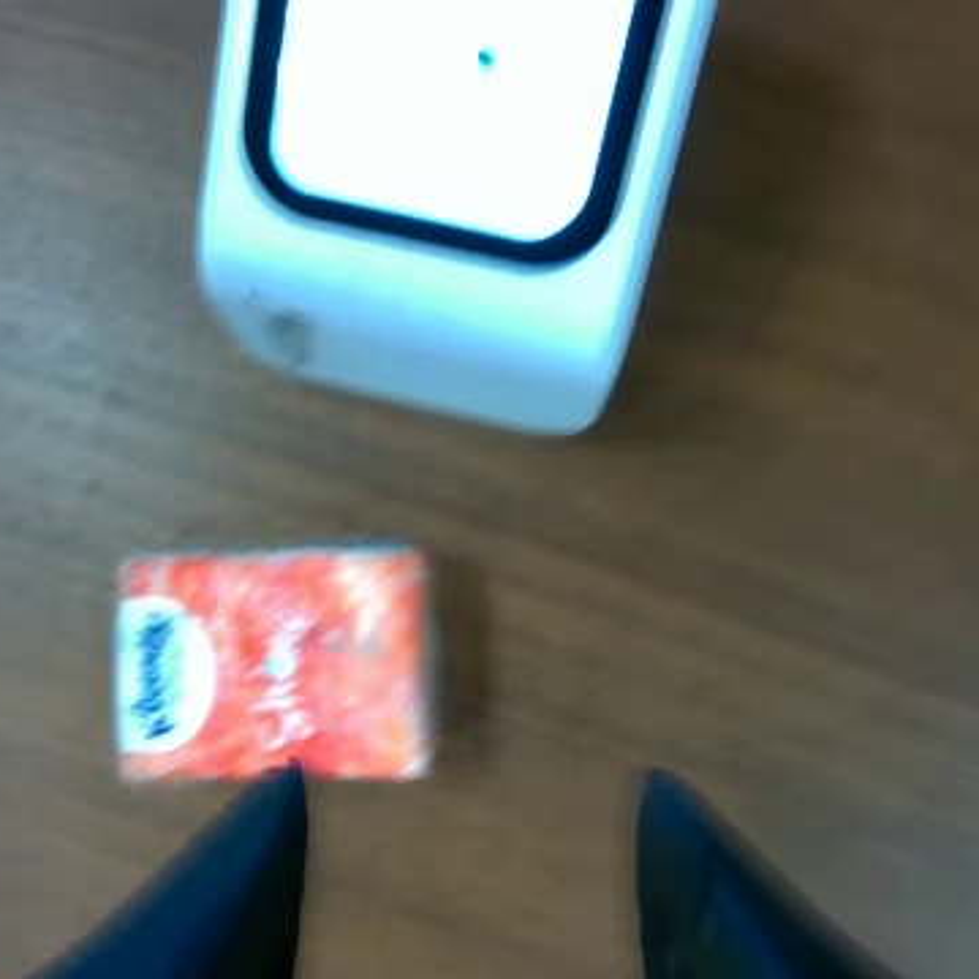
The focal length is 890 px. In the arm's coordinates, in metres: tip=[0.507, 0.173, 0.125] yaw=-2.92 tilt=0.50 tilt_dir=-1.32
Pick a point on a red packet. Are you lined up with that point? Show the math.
Red packet: pixel (270, 637)
Spot straight below the gripper: (480, 656)
Error right in the image ≈ -0.047 m
Error up in the image ≈ 0.007 m
Image right, in the arm's axes = (cos(yaw), sin(yaw)) = (cos(-2.92), sin(-2.92)) = (-0.976, -0.220)
Image up, in the arm's axes = (-sin(yaw), cos(yaw)) = (0.220, -0.976)
Move = error right · image right + error up · image up = -0.047 · (-0.976, -0.220) + 0.007 · (0.220, -0.976) = (0.047, 0.004) m
Goal = tip + move = (0.507, 0.173) + (0.047, 0.004) = (0.554, 0.177) m
Distance to move = √(0.047² + 0.004²) = 0.047 m
Lined up (within 0.02 m)? 0.047 ≥ 0.02, so no
